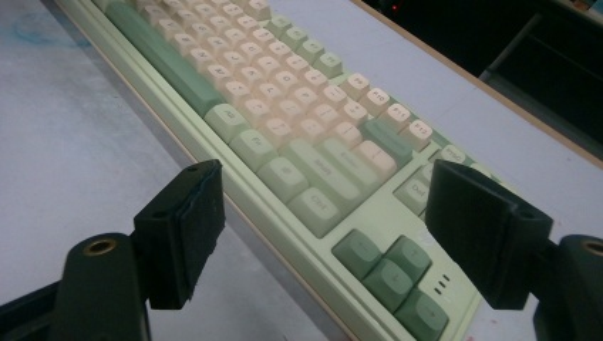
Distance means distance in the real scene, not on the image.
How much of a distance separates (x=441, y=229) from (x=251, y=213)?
93 millimetres

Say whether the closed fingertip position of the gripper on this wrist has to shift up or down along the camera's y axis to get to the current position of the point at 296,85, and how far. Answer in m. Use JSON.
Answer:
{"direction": "up", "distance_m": 0.064}

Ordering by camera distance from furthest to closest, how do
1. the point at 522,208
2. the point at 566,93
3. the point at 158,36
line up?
1. the point at 566,93
2. the point at 158,36
3. the point at 522,208

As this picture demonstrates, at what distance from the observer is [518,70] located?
1380mm

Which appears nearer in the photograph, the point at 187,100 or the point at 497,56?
the point at 187,100

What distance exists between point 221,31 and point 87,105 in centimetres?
10.5

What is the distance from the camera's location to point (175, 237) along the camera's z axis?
0.07m

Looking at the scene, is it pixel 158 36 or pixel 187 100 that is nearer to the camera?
pixel 187 100

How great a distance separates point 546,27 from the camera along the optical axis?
1.26m

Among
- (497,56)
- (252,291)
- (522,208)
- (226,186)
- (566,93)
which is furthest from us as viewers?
(497,56)

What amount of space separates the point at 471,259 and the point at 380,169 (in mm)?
102

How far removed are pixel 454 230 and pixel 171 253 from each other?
0.243 ft

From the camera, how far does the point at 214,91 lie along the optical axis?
181 millimetres

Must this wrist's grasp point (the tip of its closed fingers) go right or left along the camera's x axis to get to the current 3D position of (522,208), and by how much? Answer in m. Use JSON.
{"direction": "right", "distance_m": 0.042}

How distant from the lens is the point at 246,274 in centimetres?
14.6

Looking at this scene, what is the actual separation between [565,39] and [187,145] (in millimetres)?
1637

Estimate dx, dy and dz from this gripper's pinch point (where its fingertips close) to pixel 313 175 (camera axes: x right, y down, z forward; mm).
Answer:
(-2, -4, 51)

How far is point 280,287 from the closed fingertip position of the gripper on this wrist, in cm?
6.3

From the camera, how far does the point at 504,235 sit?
7.0cm

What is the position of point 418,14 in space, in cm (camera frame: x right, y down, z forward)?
(63.3, -83.6, 165.0)

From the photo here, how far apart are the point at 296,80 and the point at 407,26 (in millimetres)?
1797

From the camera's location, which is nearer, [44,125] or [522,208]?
[522,208]

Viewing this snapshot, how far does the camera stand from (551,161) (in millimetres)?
331

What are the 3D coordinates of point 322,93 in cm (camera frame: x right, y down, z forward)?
(1.4, -5.3, 21.0)

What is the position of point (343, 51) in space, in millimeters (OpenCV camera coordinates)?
(47, -132, 344)

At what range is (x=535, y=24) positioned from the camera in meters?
1.28

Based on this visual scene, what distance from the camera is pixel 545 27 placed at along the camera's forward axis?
1262mm
